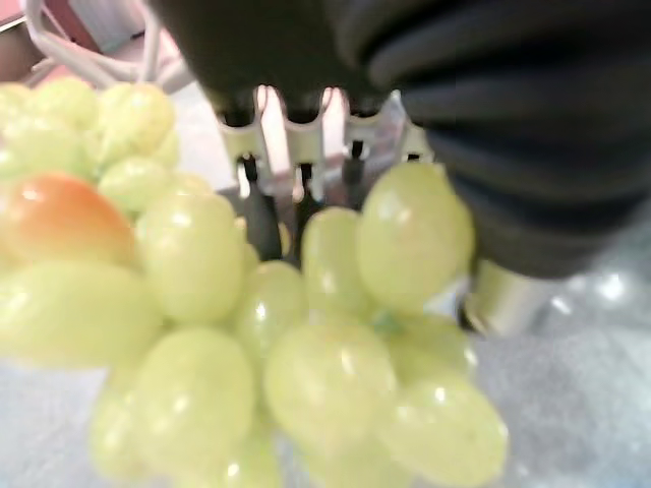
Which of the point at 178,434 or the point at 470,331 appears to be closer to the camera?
the point at 178,434

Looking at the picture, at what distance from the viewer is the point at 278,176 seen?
0.495 ft

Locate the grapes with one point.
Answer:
(336,376)

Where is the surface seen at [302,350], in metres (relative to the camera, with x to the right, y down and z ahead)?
(-0.007, 0.020, 0.074)

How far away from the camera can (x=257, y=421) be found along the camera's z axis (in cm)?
8.6

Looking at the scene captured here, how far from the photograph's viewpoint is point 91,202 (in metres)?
0.08

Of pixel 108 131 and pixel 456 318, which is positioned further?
pixel 108 131

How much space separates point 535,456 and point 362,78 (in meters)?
0.11

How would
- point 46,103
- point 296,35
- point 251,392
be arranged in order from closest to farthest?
1. point 296,35
2. point 251,392
3. point 46,103

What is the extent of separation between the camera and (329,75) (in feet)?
0.24

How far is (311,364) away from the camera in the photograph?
0.07 meters

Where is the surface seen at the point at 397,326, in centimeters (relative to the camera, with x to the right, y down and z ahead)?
(1.9, 1.9, 9.2)

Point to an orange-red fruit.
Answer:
(61, 219)

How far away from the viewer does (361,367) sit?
0.07 m

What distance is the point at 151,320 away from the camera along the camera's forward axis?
0.09m

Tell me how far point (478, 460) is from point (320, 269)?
0.192 ft

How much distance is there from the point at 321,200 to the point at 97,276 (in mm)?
81

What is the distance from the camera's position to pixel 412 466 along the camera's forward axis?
0.08 metres

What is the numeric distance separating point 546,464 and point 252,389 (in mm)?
81
